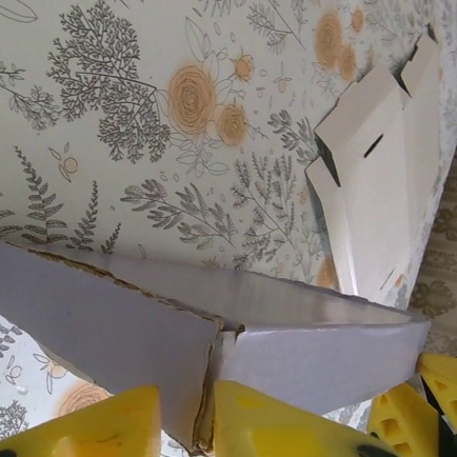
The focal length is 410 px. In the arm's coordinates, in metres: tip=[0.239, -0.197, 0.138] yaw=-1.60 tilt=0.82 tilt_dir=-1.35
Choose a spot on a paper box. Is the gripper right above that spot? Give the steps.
Paper box: at (130, 321)
Spot straight below the gripper: (123, 367)
Gap right in the picture ~ 0.005 m
Gap up in the picture ~ 0.012 m
Picture right, in the arm's axes = (cos(yaw), sin(yaw)) = (cos(-1.60), sin(-1.60)) = (-0.029, -1.000)
Picture up, in the arm's axes = (-sin(yaw), cos(yaw)) = (1.000, -0.029)
Move = gap right * picture right + gap up * picture up = 0.005 * (-0.029, -1.000) + 0.012 * (1.000, -0.029) = (0.012, -0.005) m
Goal = tip + move = (0.239, -0.197) + (0.012, -0.005) = (0.251, -0.202) m
Length of the move = sqrt(0.012**2 + (-0.005)**2) = 0.013 m
Lined up (within 0.02 m)? 0.013 < 0.02, so yes
